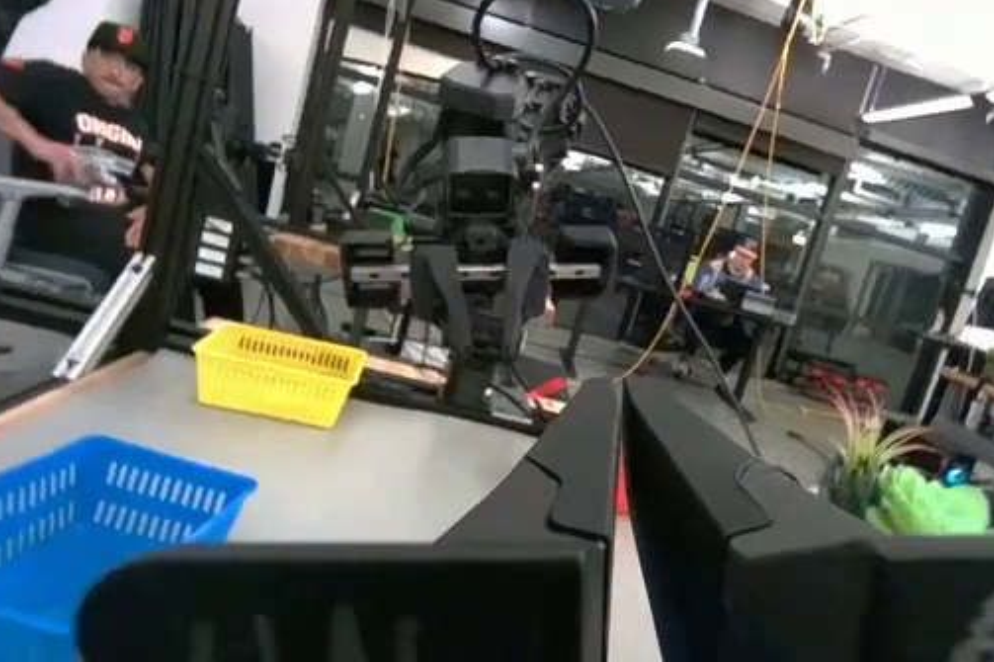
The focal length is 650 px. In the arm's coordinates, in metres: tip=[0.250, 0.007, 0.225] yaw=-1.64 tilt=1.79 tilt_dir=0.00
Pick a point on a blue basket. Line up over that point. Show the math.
Blue basket: at (107, 500)
Spot straight below the gripper: below the image
Offset right in the image ≈ -0.243 m
Offset up in the image ≈ 0.268 m
Image right, in the arm's axes = (cos(yaw), sin(yaw)) = (cos(-1.64), sin(-1.64)) = (-0.069, -0.998)
Image up, in the arm's axes = (-sin(yaw), cos(yaw)) = (0.998, -0.069)
Move = offset right × image right + offset up × image up = -0.243 × (-0.069, -0.998) + 0.268 × (0.998, -0.069) = (0.284, 0.224) m
New position = tip + move = (0.250, 0.007) + (0.284, 0.224) = (0.534, 0.231) m
Length of the move = √(0.284² + 0.224²) = 0.362 m
Already lined up (within 0.02 m)? 0.362 ≥ 0.02, so no
